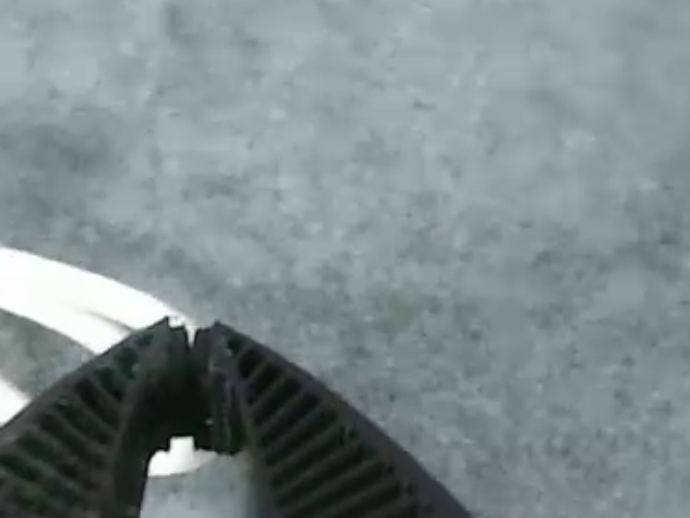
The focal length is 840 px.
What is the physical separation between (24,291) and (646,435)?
0.339 ft

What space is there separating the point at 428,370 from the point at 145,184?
0.056 meters

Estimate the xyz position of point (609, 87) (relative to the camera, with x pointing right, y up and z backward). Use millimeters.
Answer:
(44, 29, -148)

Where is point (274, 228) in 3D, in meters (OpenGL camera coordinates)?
(-0.012, 0.005, -0.140)

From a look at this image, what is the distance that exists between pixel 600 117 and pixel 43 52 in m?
0.095

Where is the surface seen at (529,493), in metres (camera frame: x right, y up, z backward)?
(0.030, -0.038, -0.142)

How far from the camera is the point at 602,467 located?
144 millimetres

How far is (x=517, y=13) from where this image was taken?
0.483 ft

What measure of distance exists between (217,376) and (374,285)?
0.121 ft

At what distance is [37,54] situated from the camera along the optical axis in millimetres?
137

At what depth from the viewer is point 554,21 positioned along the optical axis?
0.148 metres

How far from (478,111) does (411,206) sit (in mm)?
20

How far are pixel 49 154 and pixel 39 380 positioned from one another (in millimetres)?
37

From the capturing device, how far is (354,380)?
140 millimetres

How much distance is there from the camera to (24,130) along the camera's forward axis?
0.136 m

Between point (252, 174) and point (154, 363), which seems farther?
point (252, 174)

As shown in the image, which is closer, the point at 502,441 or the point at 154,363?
the point at 154,363

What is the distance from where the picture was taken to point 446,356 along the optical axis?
0.465 ft

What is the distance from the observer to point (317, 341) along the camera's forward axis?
139mm

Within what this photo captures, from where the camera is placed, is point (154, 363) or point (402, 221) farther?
point (402, 221)

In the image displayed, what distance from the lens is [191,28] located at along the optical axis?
0.460ft
